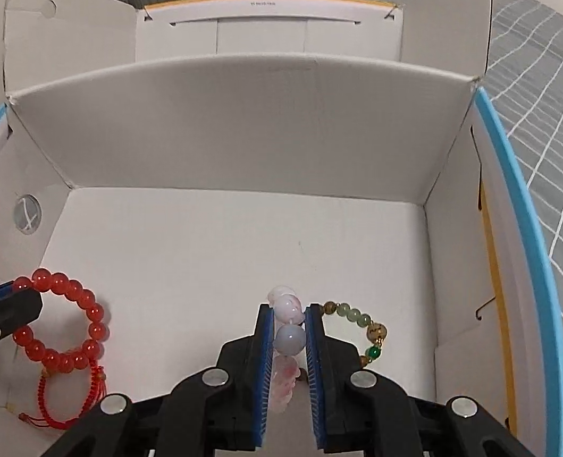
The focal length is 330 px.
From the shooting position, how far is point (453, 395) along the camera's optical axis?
0.148 m

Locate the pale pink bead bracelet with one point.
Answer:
(288, 340)

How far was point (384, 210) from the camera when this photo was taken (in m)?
0.244

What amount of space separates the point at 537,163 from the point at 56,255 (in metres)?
0.502

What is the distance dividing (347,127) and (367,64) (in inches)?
1.84

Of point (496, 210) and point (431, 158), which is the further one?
point (431, 158)

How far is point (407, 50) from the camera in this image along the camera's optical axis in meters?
0.309

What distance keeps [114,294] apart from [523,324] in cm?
25.1

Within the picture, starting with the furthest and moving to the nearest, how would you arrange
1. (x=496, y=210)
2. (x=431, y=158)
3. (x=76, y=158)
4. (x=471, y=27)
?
1. (x=76, y=158)
2. (x=431, y=158)
3. (x=471, y=27)
4. (x=496, y=210)

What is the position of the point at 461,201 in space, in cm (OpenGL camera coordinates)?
(10.4, 1.6, -17.0)

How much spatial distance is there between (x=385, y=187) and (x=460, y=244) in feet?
0.262

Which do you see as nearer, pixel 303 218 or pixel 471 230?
pixel 471 230

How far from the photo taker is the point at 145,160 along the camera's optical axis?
236mm

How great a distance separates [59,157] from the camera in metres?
0.236

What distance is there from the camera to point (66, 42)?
9.06 inches

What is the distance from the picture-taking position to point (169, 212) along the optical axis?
0.254 meters

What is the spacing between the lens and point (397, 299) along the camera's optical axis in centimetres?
20.6

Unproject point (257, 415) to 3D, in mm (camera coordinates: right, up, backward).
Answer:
(-6, -45, -70)
